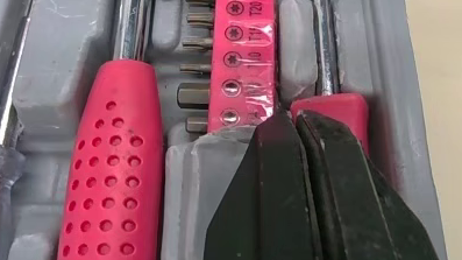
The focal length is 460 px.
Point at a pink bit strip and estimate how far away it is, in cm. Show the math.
Position in the image: (240, 46)
Endpoints: (212, 53), (276, 53)
Size in the image = 276 − 212 = 64 px
Actual size ≈ 1.6 cm
Distance from the camera = focal length × actual size / size in the image = 460 × 1.6 / 64 = 11.5 cm
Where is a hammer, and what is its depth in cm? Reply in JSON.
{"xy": [126, 139], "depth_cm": 10.5}
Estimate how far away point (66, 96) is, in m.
0.112
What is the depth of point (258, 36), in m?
0.118
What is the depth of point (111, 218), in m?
0.097
